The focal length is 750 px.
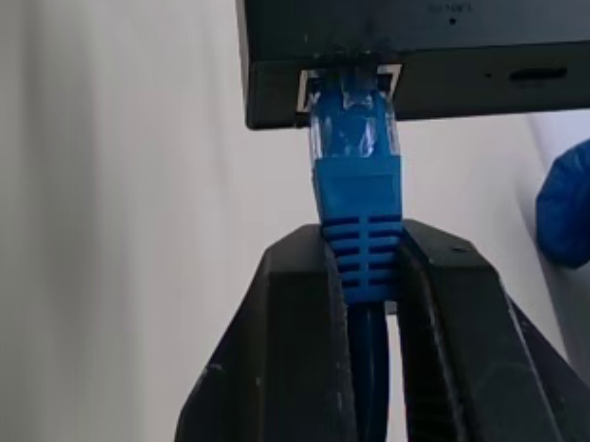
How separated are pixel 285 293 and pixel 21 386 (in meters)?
0.131

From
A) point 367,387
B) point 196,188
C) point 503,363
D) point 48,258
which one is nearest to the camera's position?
point 503,363

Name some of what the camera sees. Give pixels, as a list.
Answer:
- blue Ethernet cable (355, 222)

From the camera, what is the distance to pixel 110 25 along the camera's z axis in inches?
10.65

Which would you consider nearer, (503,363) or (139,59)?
(503,363)

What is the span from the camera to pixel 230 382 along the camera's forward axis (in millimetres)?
71

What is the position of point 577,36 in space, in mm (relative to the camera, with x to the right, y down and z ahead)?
(40, -26, 106)

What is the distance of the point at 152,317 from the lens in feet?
0.764

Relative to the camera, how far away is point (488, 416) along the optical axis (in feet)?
0.207

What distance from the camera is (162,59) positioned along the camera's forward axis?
11.35 inches

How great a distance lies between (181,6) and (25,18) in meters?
0.088

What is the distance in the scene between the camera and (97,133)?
0.800ft

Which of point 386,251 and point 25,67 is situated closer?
point 386,251

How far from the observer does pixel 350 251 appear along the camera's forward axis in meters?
0.098

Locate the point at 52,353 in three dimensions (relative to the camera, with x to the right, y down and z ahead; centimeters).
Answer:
(-6.4, 3.5, 19.7)

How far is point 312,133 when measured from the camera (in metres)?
0.105

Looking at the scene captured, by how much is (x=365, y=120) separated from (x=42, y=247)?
13.3cm
